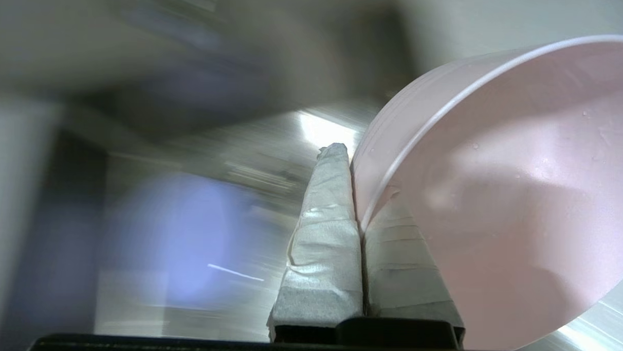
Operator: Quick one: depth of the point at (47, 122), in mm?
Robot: 481 mm
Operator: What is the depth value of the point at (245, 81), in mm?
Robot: 475 mm
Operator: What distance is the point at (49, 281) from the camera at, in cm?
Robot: 46.2 cm
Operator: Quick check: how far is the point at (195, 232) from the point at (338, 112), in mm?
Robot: 293 mm
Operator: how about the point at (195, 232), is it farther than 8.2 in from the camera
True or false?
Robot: true
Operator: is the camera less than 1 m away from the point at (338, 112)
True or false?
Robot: true
